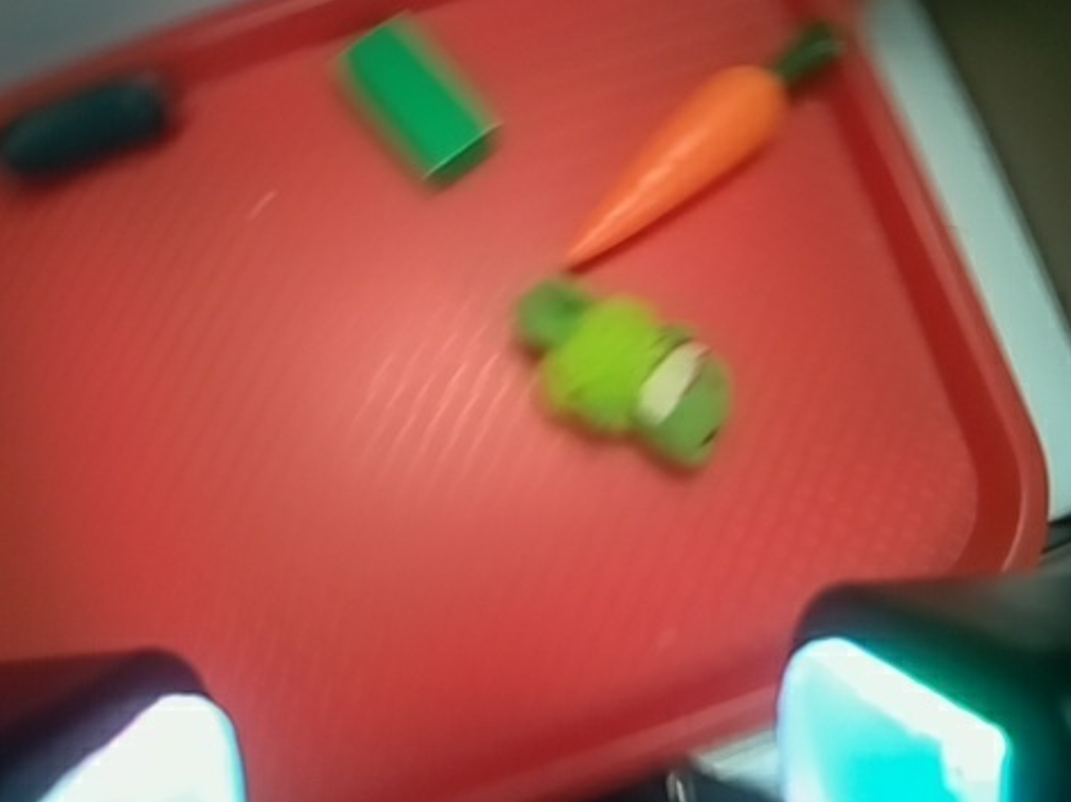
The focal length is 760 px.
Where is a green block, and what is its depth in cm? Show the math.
Location: (418, 99)
Opposite edges: (360, 36), (472, 165)
Size in pixels = √((472 - 360)² + (165 - 36)²) = 171 px
Physical size ≈ 6.6 cm
Distance = focal length · physical size / size in pixels = 760 · 6.6 / 171 = 29.3 cm
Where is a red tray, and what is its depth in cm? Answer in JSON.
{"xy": [101, 443], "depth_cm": 26.8}
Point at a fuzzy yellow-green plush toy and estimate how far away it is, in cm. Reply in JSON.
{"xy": [625, 370], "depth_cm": 24.3}
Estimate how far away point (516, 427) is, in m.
0.270
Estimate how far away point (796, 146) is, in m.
0.285
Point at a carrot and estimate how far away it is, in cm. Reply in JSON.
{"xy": [689, 151], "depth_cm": 26.3}
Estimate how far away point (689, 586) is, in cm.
26.3
